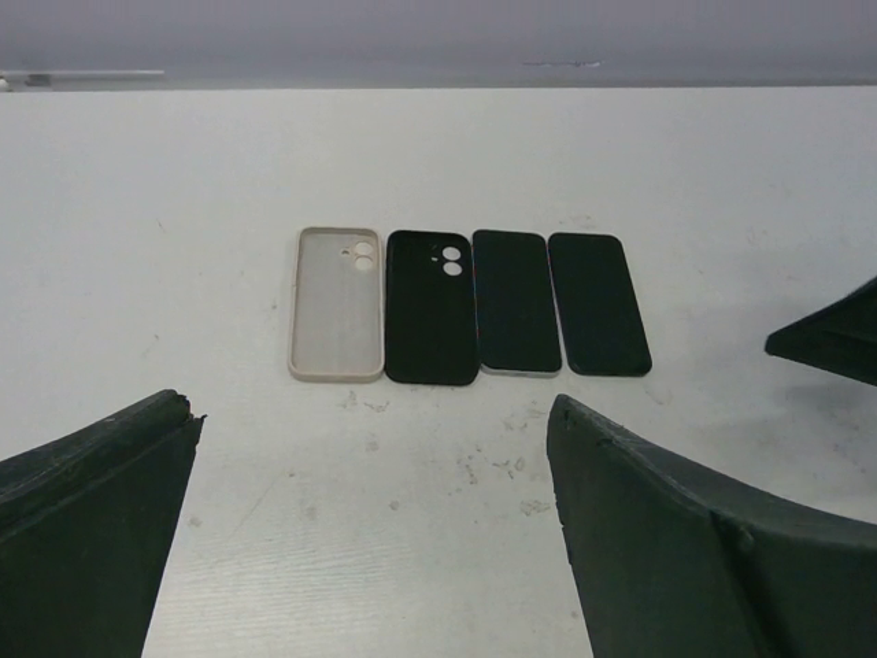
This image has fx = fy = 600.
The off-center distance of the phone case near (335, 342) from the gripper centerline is 4 cm left.
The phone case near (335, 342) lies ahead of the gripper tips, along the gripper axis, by 22 cm.
